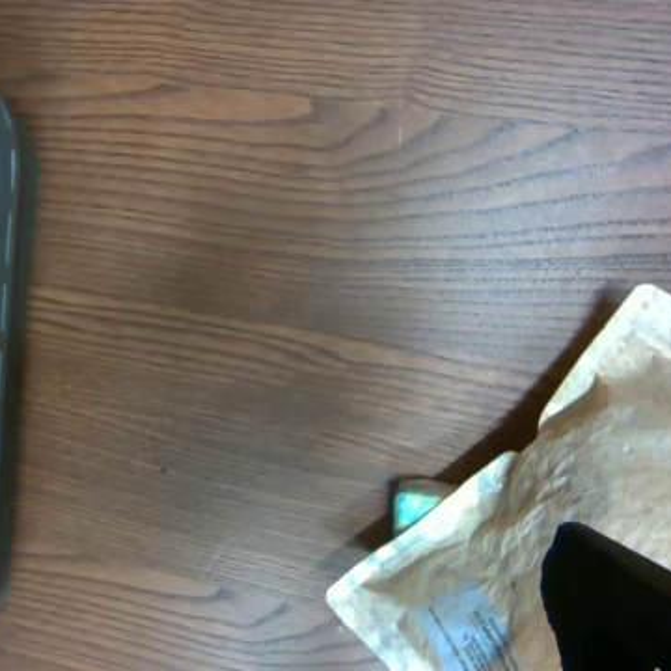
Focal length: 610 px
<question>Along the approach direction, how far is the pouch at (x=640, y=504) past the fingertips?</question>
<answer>0.110 m</answer>
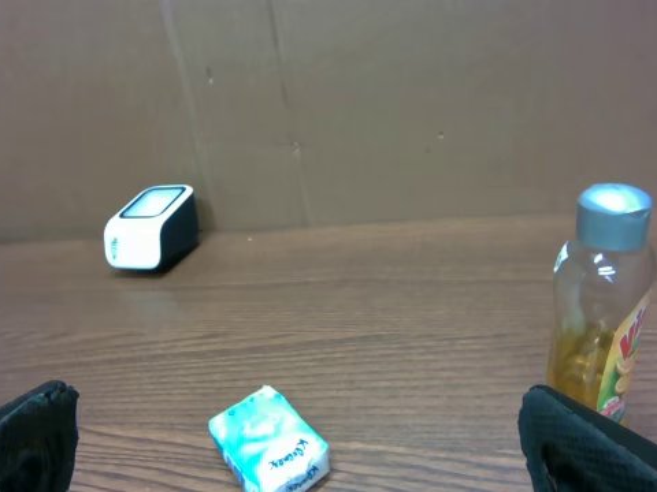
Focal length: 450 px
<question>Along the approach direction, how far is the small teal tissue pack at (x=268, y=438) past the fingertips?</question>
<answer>0.132 m</answer>
